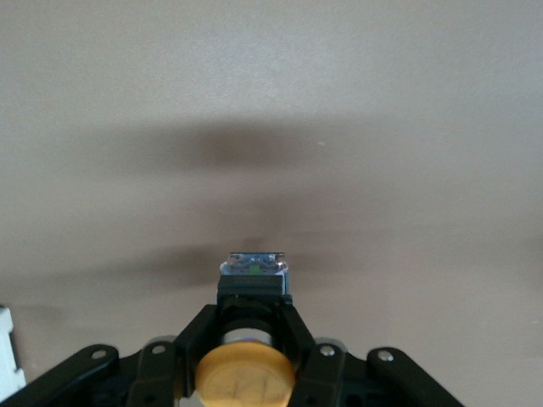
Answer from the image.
I'd like to know which is nearer the camera: the surface at [264, 377] or the surface at [124, 290]. Reply in plain English. Answer: The surface at [264, 377] sits closer.
Is the surface at [95, 123] farther from the camera than the orange-yellow button at [247, 376]? Yes or no? Answer: Yes
How far is the surface at [375, 248] to the orange-yellow button at [247, 376]? Reply in plain English. Answer: 5.7 inches or so.
closer one? the surface at [47, 40] / the surface at [363, 368]
Reply in plain English. Answer: The surface at [363, 368], it seems.
What's the distance from my viewpoint to the surface at [375, 248]? Reply in plain English. Answer: The camera is 9.3 inches from the surface at [375, 248].
Depth to the surface at [466, 348], please. Reply in plain English. Answer: Somewhere near 10.5 inches.
